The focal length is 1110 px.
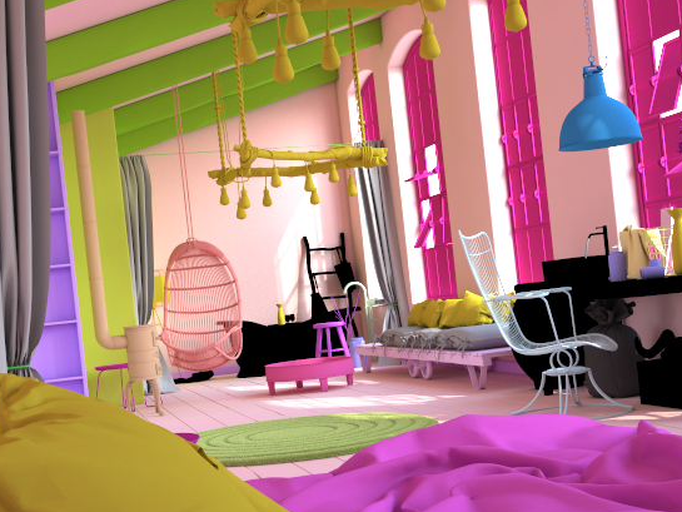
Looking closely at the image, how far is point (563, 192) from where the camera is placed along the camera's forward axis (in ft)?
30.4

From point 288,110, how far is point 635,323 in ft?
26.0

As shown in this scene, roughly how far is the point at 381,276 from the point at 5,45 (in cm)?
921

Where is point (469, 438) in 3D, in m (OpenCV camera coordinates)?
(0.39, 0.55, 3.34)

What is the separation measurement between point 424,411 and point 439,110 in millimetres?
4554

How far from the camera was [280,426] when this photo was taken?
7.61 metres

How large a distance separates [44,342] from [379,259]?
5.21 meters

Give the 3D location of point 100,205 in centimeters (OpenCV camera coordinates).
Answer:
(-248, -52, 1135)

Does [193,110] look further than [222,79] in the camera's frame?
Yes

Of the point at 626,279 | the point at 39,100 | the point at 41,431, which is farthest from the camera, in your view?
the point at 626,279

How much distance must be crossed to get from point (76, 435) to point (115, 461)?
0.28 feet

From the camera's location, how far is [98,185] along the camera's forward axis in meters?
11.4

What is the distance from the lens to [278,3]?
5.81 metres

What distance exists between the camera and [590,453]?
9.93ft

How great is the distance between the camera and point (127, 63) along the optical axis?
33.8 ft

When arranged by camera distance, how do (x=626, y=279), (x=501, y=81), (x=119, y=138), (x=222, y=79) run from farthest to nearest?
1. (x=119, y=138)
2. (x=222, y=79)
3. (x=501, y=81)
4. (x=626, y=279)

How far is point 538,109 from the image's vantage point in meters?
9.57

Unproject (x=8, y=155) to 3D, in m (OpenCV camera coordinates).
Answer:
(-1.39, -0.42, 4.59)

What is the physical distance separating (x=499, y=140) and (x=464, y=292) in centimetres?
167

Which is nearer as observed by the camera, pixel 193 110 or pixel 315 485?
pixel 315 485

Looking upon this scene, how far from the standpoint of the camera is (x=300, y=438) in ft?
22.3

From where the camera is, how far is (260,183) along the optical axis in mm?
15124

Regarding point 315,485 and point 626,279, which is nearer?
point 315,485
